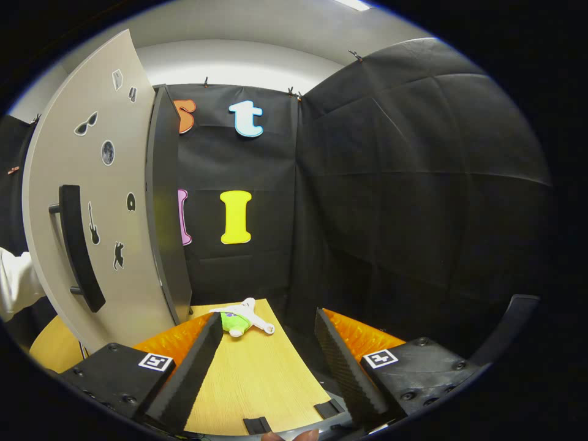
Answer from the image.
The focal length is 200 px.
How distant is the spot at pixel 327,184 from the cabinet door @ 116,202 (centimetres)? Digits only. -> 75.5
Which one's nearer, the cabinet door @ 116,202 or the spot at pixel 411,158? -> cabinet door @ 116,202
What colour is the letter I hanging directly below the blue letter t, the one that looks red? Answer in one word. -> Yellow
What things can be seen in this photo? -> There is a pale door with a black handle and stickers, colourful letter shapes on black sheeting, a wooden surface with a green and white object on it, and the gripper's jaws.
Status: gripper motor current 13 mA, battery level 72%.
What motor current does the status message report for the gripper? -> The gripper motor current is 13 mA.
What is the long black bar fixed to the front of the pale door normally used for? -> It is a handle, used to pull the door open or push it closed.
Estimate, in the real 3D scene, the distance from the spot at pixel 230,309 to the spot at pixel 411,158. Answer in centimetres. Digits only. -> 80.4
